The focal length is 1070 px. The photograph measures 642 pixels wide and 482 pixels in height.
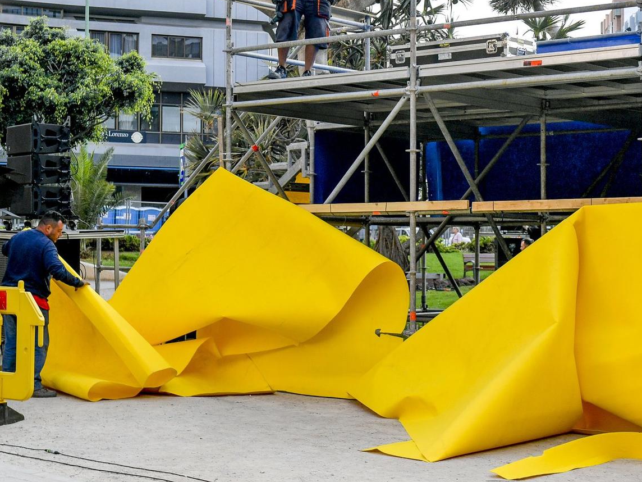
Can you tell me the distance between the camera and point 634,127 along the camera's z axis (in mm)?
11996

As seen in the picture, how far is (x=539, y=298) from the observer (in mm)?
7474

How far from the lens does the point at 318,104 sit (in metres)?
12.0

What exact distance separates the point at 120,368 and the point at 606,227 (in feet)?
14.8

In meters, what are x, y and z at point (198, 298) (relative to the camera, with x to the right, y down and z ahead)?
(-1.13, 0.52, 9.89)

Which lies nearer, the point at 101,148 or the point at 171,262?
the point at 171,262

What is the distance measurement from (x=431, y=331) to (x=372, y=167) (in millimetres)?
6124

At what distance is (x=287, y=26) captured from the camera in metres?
11.7

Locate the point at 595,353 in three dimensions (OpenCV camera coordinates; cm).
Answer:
(189, 77, 741)

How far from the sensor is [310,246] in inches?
378

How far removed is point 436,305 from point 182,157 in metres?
27.0

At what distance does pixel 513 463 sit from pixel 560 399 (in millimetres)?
833

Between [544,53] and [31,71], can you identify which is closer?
[544,53]

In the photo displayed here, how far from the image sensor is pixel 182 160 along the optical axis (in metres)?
43.7

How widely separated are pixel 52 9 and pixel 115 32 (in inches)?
130

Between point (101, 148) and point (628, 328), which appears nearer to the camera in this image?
point (628, 328)

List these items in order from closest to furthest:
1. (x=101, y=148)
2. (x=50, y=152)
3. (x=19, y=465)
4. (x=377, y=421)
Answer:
(x=19, y=465), (x=377, y=421), (x=50, y=152), (x=101, y=148)

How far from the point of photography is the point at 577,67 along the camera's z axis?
9706 millimetres

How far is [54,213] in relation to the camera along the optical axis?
33.1 ft

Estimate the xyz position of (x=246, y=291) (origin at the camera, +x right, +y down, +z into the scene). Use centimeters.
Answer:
(-68, 45, 971)

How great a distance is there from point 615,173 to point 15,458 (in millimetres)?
7840

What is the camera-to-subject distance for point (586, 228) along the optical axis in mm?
7645

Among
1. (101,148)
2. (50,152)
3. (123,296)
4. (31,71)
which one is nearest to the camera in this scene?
(123,296)
